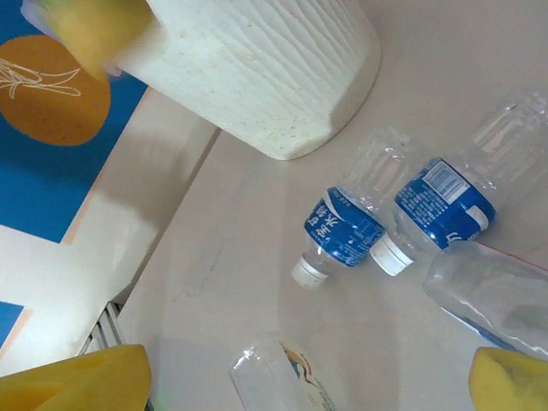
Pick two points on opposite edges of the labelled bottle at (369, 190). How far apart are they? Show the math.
Real size ≈ 15.9 cm
Opposite edges: (301, 285), (407, 138)
Apparent size = √((407 - 301)² + (285 - 138)²) = 181 px
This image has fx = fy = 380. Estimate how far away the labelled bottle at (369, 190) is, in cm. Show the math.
Depth = focal length · real size / apparent size = 380 · 15.9 / 181 = 33.4 cm
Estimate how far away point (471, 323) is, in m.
0.23
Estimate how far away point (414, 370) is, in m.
0.29
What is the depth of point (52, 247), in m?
0.64
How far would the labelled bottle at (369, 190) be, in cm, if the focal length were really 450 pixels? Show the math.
Depth = focal length · real size / apparent size = 450 · 15.9 / 181 = 39.5 cm
